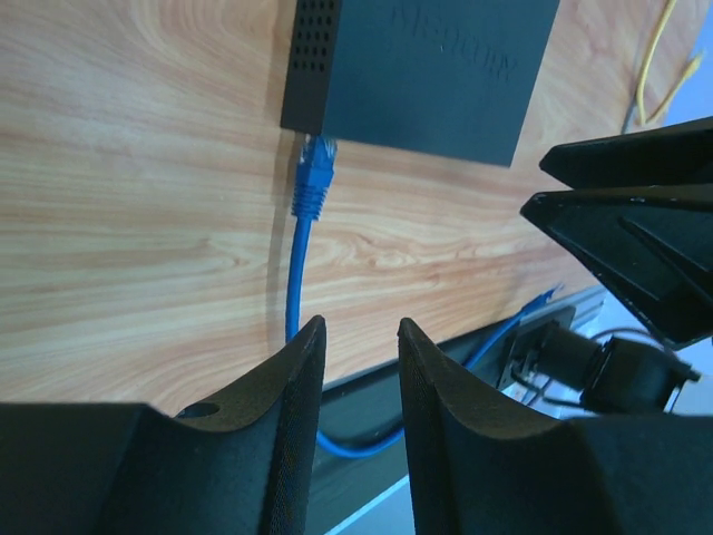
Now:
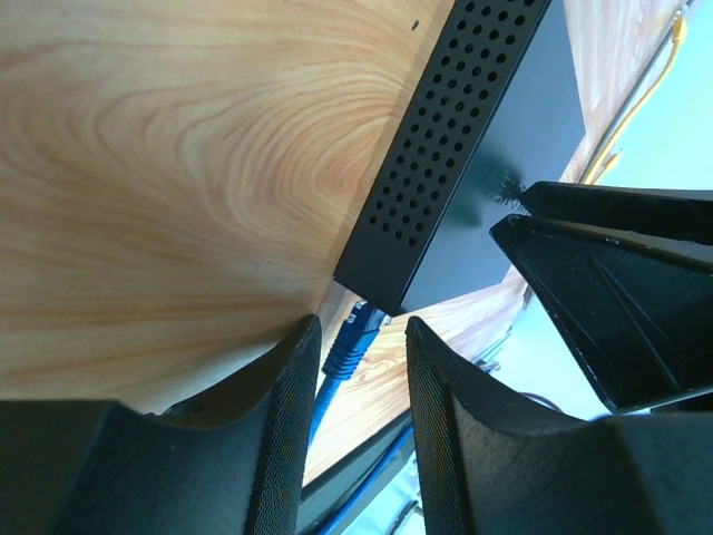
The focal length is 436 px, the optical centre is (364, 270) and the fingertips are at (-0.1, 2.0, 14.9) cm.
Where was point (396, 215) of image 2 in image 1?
[308, 52]
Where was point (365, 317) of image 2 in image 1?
[312, 152]
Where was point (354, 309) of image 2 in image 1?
[305, 152]
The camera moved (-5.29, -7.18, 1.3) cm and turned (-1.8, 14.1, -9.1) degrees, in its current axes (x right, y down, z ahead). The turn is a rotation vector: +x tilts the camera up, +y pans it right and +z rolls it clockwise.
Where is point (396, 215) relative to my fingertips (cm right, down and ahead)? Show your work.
In image 1: (308, 52)
Lens distortion: small
With the camera's turn undone = (308, 52) rotated by (1.8, -14.1, 9.1) degrees = (232, 6)
Shift in y = 6 − 215 = -209 px
Pixels from centre = 6 − 270 = -264 px
Depth = (focal length × move down − pixels from centre × move ahead) / shift = (436 × (-7.18) − (-264) × 1.3) / (-209) = (-3130.48 − (-343.2)) / (-209) = -2787.28 / (-209) = 13.3 cm
Right of the camera = (x − centre x) × depth / focal length = (396 − 364) × 13.3 / 436 = 1.0 cm
Down from the camera = (y − centre y) × depth / focal length = (215 − 270) × 13.3 / 436 = -1.7 cm
From the fingertips = (right, down, depth) − fingertips = (1.0, -1.7, 13.3) − (-0.1, 2.0, 14.9) = (1.1, -3.7, -1.6) cm
Between the fingers? no
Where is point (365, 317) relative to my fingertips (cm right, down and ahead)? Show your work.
In image 1: (312, 152)
Lens distortion: small
With the camera's turn undone = (312, 152) rotated by (1.8, -14.1, 9.1) degrees = (219, 114)
Shift in y = 114 − 317 = -203 px
Pixels from centre = 114 − 270 = -156 px
Depth = (focal length × move down − pixels from centre × move ahead) / shift = (436 × (-7.18) − (-156) × 1.3) / (-203) = (-3130.48 − (-202.8)) / (-203) = -2927.68 / (-203) = 14.4 cm
Right of the camera = (x − centre x) × depth / focal length = (365 − 364) × 14.4 / 436 = 0.0 cm
Down from the camera = (y − centre y) × depth / focal length = (317 − 270) × 14.4 / 436 = 1.6 cm
From the fingertips = (right, down, depth) − fingertips = (0.0, 1.6, 14.4) − (-0.1, 2.0, 14.9) = (0.1, -0.4, -0.5) cm
Between the fingers? yes
